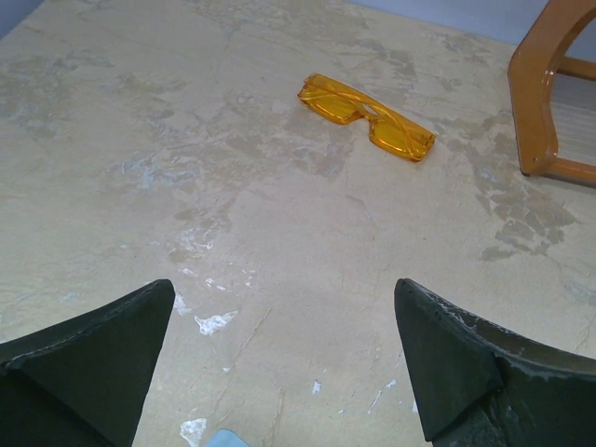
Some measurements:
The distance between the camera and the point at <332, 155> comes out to 35.5 cm.
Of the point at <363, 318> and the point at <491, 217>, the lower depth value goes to the point at <363, 318>.
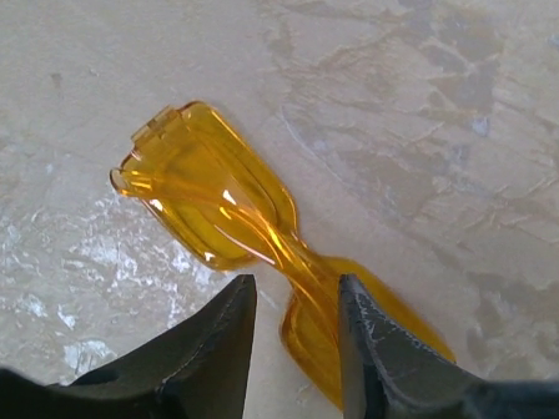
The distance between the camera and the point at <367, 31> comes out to 20.5 cm.
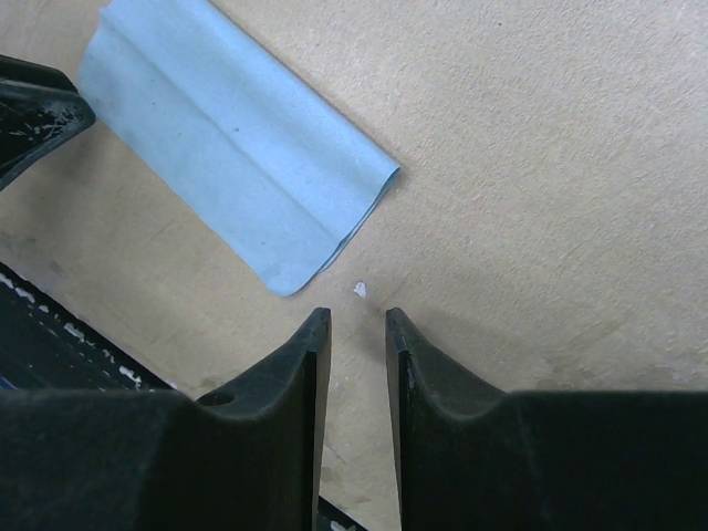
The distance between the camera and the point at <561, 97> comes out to 13.3 cm.
